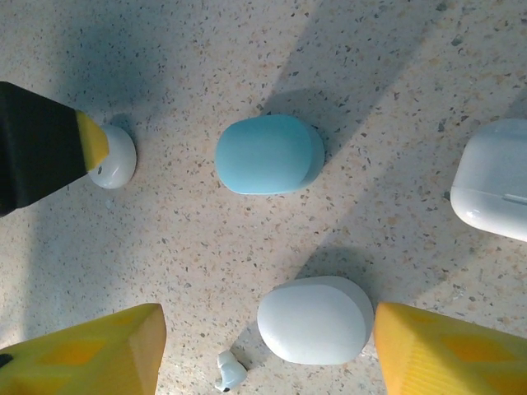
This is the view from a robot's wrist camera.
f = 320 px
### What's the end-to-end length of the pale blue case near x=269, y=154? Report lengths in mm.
Somewhere around 59 mm.

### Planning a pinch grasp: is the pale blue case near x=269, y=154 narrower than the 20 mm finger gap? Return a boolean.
false

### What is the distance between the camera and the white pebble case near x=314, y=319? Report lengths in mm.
Roughly 155 mm.

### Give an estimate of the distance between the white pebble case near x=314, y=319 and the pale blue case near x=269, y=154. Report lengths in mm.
approx 83 mm

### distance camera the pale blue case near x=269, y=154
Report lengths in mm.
I'd estimate 161 mm.

